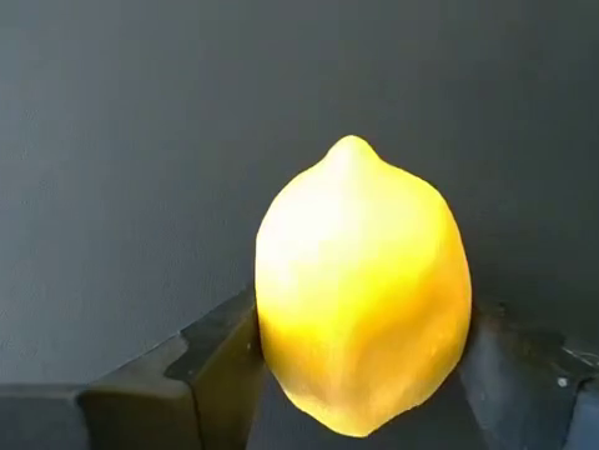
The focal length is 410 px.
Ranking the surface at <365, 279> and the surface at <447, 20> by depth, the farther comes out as the surface at <447, 20>.
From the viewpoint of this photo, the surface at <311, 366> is 8 cm away.
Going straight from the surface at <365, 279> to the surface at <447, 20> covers 9 cm.
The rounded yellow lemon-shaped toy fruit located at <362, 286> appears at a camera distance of 7 cm.
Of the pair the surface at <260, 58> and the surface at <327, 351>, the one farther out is the surface at <260, 58>.
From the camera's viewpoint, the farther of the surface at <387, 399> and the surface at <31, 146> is the surface at <31, 146>.
